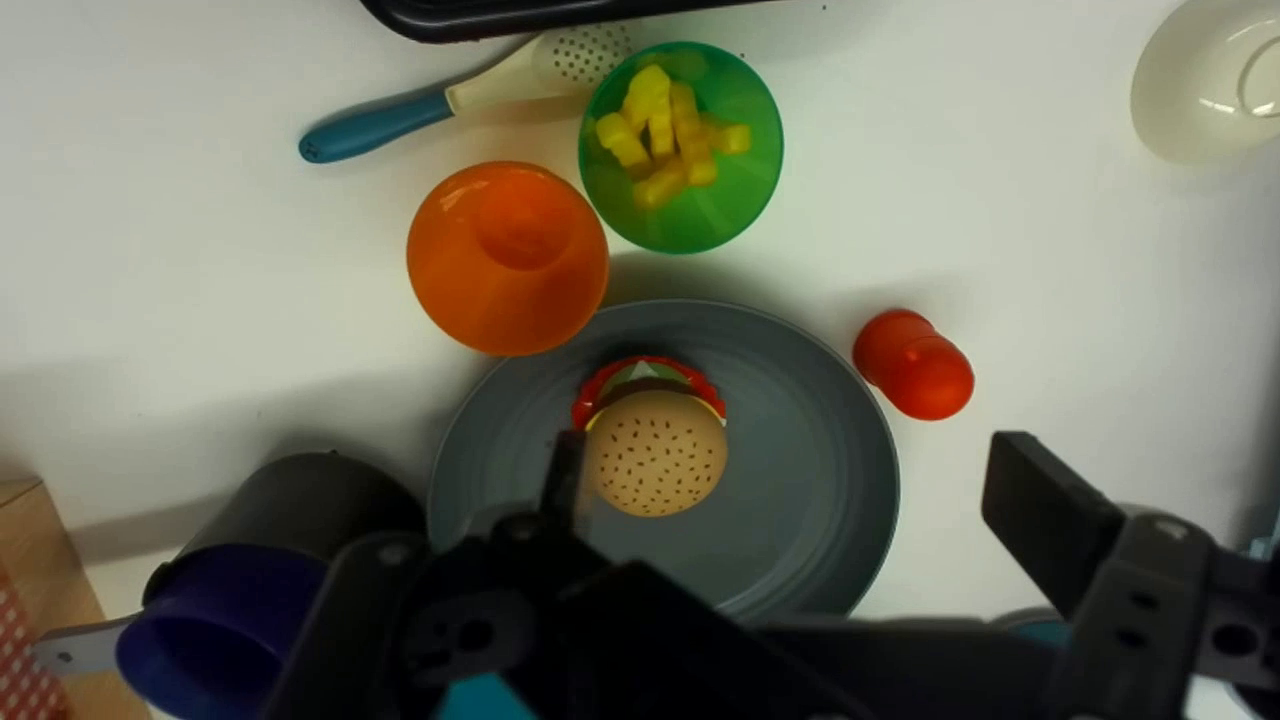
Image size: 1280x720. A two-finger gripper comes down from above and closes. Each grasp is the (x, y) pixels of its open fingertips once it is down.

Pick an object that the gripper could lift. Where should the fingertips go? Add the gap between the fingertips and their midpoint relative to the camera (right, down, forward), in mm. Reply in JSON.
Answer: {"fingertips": [[578, 443], [741, 413]], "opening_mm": 81, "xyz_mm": [8, 33, 362]}

